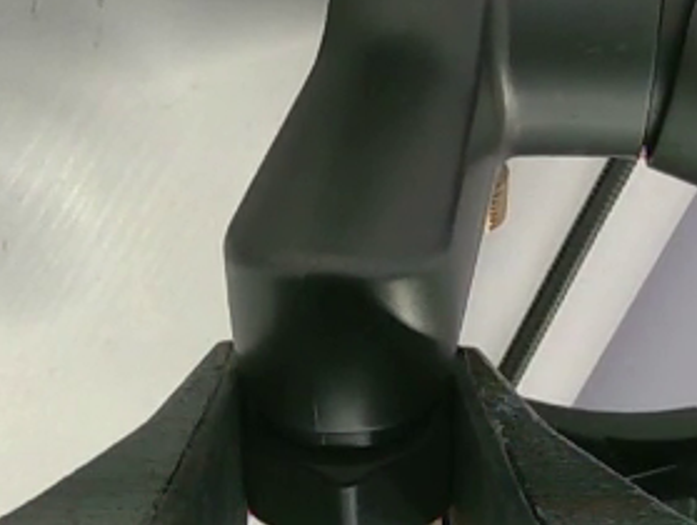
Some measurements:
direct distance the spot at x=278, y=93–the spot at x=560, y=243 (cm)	35.3
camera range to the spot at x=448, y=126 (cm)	12.6
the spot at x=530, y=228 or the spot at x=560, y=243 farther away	spot at x=560, y=243
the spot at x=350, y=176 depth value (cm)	12.2
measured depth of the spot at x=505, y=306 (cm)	51.5
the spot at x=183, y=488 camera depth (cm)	9.3
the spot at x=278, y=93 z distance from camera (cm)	22.7
